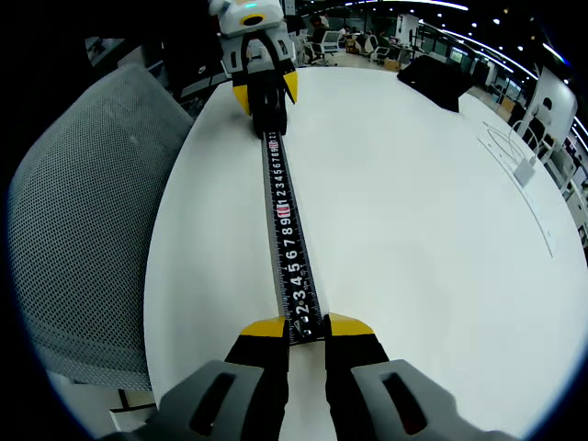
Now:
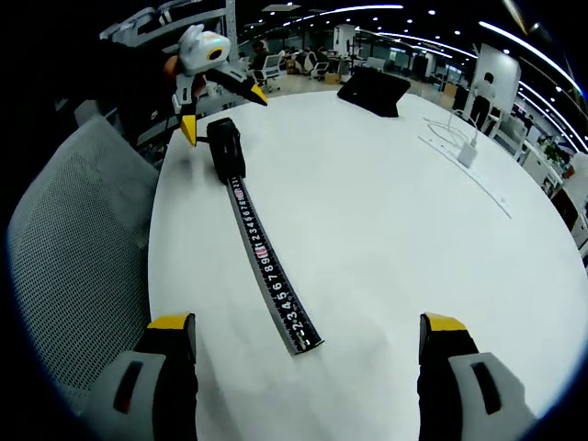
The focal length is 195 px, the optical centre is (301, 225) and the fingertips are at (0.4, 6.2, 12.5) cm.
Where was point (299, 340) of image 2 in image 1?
[299, 328]
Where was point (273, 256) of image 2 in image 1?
[295, 218]
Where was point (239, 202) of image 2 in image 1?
[271, 154]
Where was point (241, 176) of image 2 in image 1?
[280, 132]
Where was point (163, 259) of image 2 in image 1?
[178, 203]
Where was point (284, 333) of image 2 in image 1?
[283, 313]
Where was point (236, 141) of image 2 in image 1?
[280, 94]
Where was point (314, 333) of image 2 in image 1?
[320, 324]
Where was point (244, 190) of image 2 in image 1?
[280, 144]
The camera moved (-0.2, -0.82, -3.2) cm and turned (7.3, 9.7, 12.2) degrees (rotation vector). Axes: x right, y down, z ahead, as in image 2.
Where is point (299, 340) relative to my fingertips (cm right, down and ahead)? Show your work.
In image 1: (299, 328)
Lens distortion: too large to triangulate
Depth by eye ≈ 13.3 cm
Right of the camera ≈ -0.1 cm
Down from the camera ≈ 9.0 cm
Offset = (right, down, depth) - fingertips = (-0.1, 9.0, 13.3) - (0.4, 6.2, 12.5) = (-0.5, 2.8, 0.8) cm
Would the fingertips close on that exact spot? no
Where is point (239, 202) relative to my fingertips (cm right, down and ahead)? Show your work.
In image 1: (271, 154)
Lens distortion: too large to triangulate
Depth by eye ≈ 23.5 cm
Right of the camera ≈ -7.8 cm
Down from the camera ≈ -2.9 cm
Offset = (right, down, depth) - fingertips = (-7.8, -2.9, 23.5) - (0.4, 6.2, 12.5) = (-8.2, -9.1, 11.0) cm
Would the fingertips close on that exact spot? no
